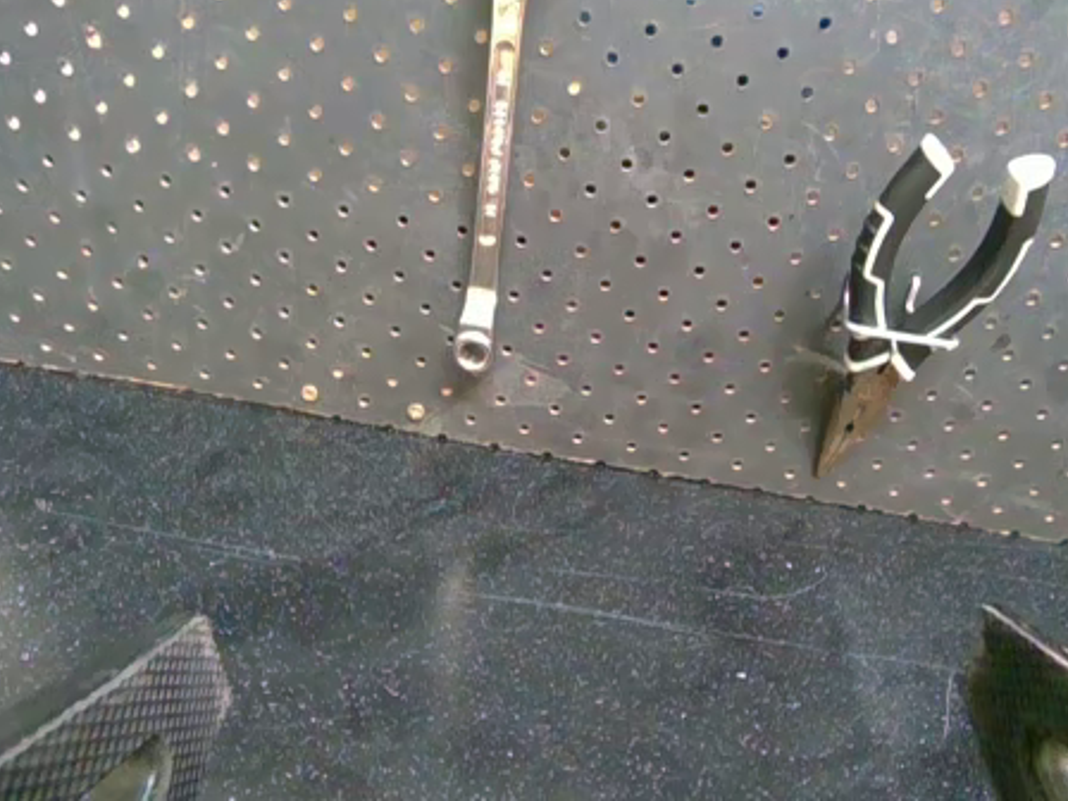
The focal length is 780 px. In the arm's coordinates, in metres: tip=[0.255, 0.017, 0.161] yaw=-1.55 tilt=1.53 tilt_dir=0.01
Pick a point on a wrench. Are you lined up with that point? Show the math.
Wrench: at (499, 160)
Where the gripper would land if lowered straight down: below the picture
Offset right in the picture ≈ -0.045 m
Offset up in the picture ≈ 0.245 m
Picture right, in the arm's axes = (cos(yaw), sin(yaw)) = (cos(-1.55), sin(-1.55)) = (0.021, -1.000)
Picture up, in the arm's axes = (-sin(yaw), cos(yaw)) = (1.000, 0.021)
Move = offset right × picture right + offset up × picture up = -0.045 × (0.021, -1.000) + 0.245 × (1.000, 0.021) = (0.244, 0.050) m
New position = tip + move = (0.255, 0.017) + (0.244, 0.050) = (0.499, 0.067) m
Length of the move = √(0.244² + 0.050²) = 0.249 m
Lined up (within 0.02 m)? 0.249 ≥ 0.02, so no
